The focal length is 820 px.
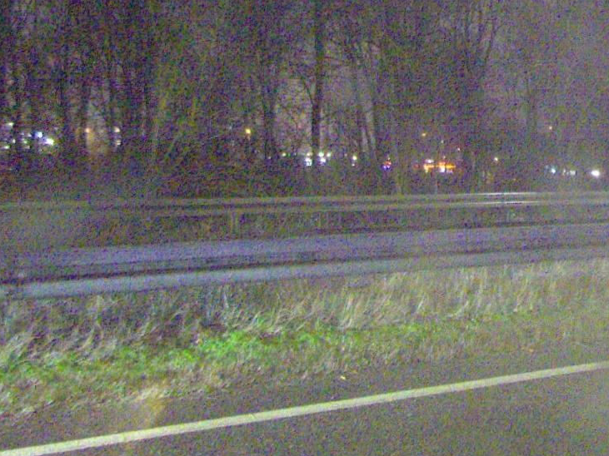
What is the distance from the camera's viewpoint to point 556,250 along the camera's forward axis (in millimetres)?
6950

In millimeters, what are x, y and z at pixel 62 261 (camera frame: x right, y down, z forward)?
(-1498, 188, 5805)

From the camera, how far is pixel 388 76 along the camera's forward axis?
2581 centimetres

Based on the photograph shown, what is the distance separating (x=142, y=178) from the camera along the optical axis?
64.1 feet

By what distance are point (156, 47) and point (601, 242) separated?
681 inches

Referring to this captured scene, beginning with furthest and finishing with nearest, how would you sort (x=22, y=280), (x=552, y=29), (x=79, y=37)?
(x=79, y=37) > (x=552, y=29) > (x=22, y=280)

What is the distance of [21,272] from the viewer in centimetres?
574

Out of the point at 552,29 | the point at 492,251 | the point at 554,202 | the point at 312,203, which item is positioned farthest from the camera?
the point at 552,29

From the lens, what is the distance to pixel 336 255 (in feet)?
21.1

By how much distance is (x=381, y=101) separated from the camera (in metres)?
25.8

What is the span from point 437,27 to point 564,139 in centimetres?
486

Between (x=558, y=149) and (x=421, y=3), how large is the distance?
613 cm

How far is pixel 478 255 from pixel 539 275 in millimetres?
782

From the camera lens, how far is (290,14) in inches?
1048

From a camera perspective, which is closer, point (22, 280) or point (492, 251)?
point (22, 280)

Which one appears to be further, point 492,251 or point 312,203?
point 312,203

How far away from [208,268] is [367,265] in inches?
47.3

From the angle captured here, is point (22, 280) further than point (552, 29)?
No

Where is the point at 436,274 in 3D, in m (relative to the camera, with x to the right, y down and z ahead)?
(1.12, 0.39, 7.05)

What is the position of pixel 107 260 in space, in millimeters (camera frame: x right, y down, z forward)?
(-1255, 188, 5910)

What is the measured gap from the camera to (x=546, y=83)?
22.1 m

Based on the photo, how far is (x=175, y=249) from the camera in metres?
5.96

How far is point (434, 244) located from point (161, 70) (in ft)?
56.2
